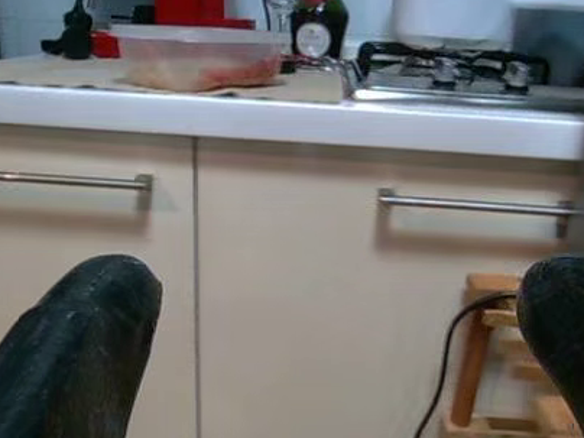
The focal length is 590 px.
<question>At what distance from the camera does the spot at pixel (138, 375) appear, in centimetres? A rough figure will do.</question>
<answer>10 cm</answer>
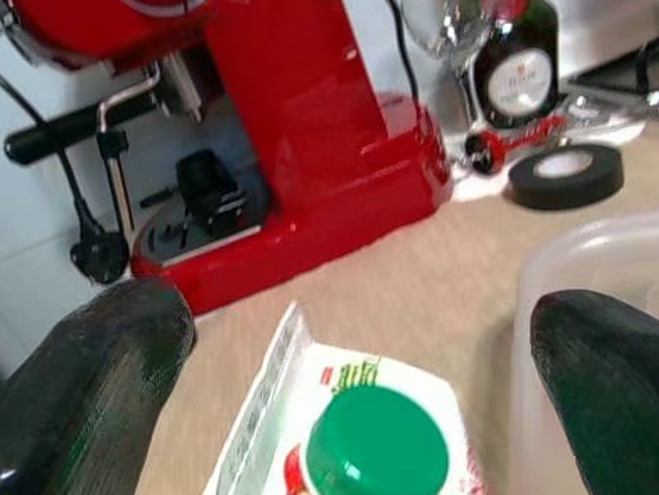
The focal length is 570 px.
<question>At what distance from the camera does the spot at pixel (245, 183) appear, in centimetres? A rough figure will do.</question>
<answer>52 cm</answer>
